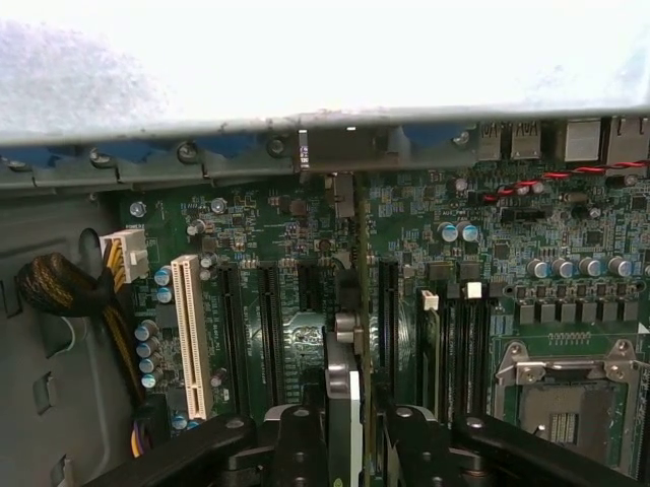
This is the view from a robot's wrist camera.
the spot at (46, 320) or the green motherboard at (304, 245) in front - the spot at (46, 320)
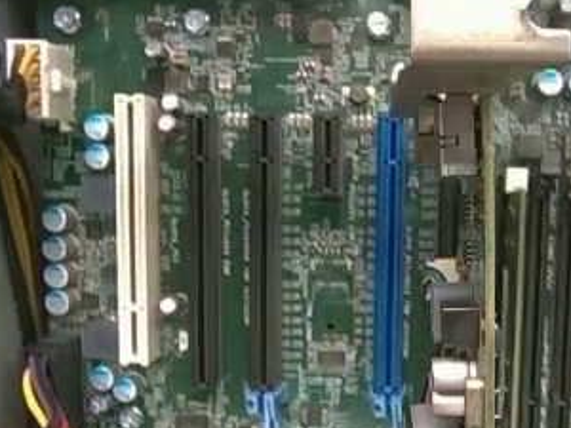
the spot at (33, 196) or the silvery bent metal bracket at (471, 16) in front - the silvery bent metal bracket at (471, 16)
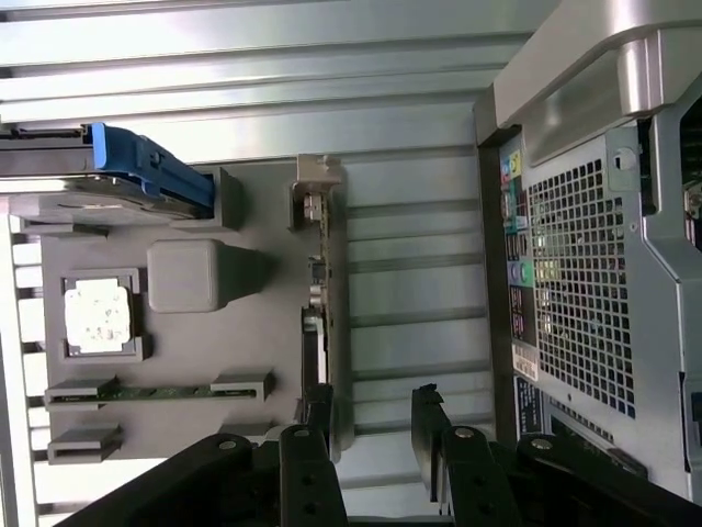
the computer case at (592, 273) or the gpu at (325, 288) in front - the computer case
